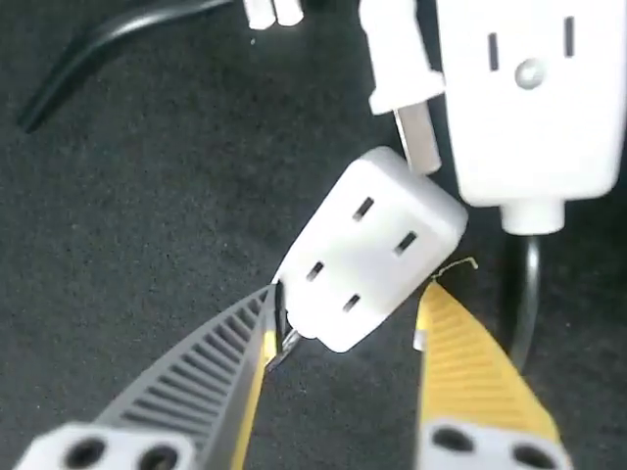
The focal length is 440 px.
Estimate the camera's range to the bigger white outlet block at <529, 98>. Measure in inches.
about 3.1 in
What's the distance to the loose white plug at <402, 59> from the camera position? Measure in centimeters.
about 8.7 cm
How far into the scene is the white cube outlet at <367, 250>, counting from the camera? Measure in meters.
about 0.110 m
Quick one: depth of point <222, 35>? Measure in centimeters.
about 11.4 cm
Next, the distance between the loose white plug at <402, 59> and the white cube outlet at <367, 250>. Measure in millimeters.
about 45 mm
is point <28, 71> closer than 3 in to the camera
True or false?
false
